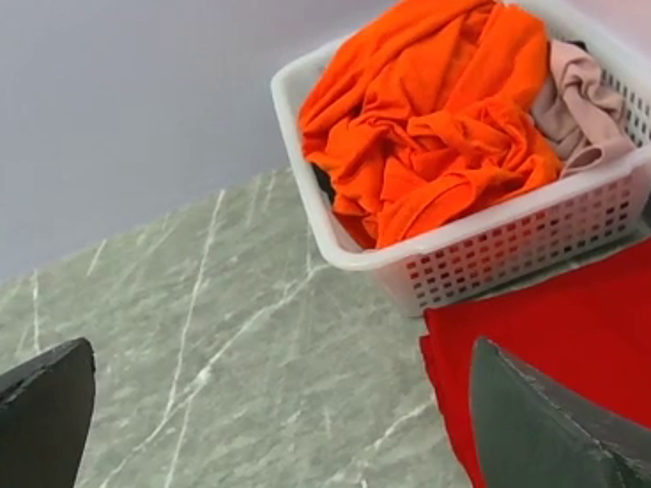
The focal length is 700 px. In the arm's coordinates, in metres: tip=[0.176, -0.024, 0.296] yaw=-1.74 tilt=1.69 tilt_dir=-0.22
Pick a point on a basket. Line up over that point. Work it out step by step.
Basket: at (545, 227)
Going straight down, the gripper lands: below the image
Error right in the image ≈ 0.091 m
Error up in the image ≈ 0.273 m
Image right, in the arm's axes = (cos(yaw), sin(yaw)) = (cos(-1.74), sin(-1.74)) = (-0.168, -0.986)
Image up, in the arm's axes = (-sin(yaw), cos(yaw)) = (0.986, -0.168)
Move = error right × image right + error up × image up = 0.091 × (-0.168, -0.986) + 0.273 × (0.986, -0.168) = (0.254, -0.136) m
Goal = tip + move = (0.176, -0.024) + (0.254, -0.136) = (0.430, -0.160) m
Distance to move = √(0.254² + (-0.136)²) = 0.288 m
Lined up already (within 0.02 m)? 0.288 ≥ 0.02, so no
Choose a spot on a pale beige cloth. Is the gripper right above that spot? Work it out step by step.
Pale beige cloth: at (577, 112)
Going straight down, the gripper lands: below the image
Error right in the image ≈ 0.137 m
Error up in the image ≈ 0.353 m
Image right, in the arm's axes = (cos(yaw), sin(yaw)) = (cos(-1.74), sin(-1.74)) = (-0.168, -0.986)
Image up, in the arm's axes = (-sin(yaw), cos(yaw)) = (0.986, -0.168)
Move = error right × image right + error up × image up = 0.137 × (-0.168, -0.986) + 0.353 × (0.986, -0.168) = (0.325, -0.194) m
Goal = tip + move = (0.176, -0.024) + (0.325, -0.194) = (0.501, -0.218) m
Distance to move = √(0.325² + (-0.194)²) = 0.378 m
Lined up (within 0.02 m)? 0.378 ≥ 0.02, so no
